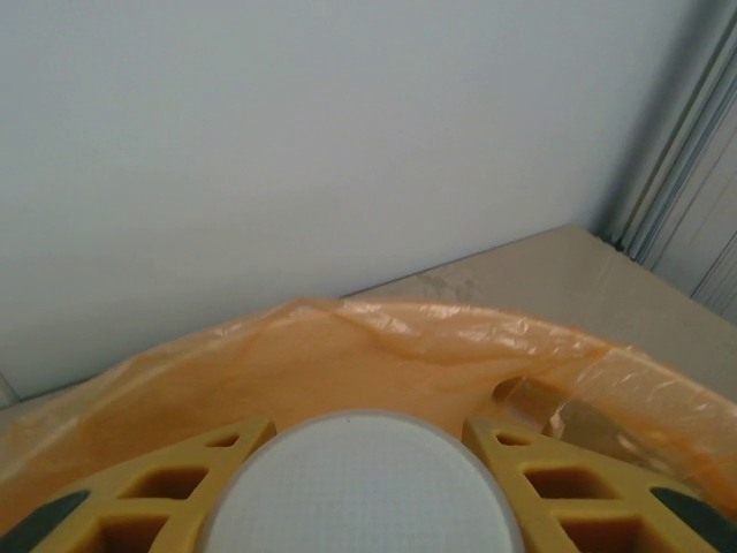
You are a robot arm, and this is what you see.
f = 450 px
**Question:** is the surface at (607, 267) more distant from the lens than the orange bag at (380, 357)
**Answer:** yes

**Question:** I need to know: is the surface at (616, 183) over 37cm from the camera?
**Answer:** yes

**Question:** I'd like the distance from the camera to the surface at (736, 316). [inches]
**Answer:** Depth: 26.7in.

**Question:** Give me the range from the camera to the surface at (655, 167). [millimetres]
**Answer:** Maybe 713mm.

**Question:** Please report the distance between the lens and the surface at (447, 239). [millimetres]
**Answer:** 667mm or so.

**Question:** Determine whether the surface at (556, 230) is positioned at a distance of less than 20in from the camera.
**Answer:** no

